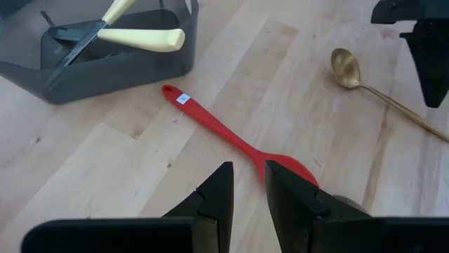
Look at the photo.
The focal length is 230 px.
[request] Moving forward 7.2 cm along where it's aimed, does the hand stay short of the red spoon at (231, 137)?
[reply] Yep
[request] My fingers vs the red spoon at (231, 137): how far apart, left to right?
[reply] Left: 0.5 cm
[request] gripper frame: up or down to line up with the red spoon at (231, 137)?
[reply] Down
